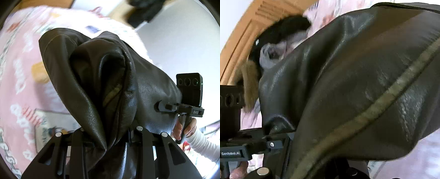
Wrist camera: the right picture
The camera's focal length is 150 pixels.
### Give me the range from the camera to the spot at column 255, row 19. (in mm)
The depth is 1144 mm.

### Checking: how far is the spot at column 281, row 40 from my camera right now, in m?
Somewhere near 0.990 m.

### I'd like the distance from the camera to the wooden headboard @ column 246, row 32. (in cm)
The camera is 109.8 cm from the wooden headboard @ column 246, row 32.

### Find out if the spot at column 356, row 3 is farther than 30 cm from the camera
Yes.

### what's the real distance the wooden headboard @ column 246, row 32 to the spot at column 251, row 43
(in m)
I'd say 0.115 m.

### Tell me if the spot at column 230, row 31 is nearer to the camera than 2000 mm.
Yes.

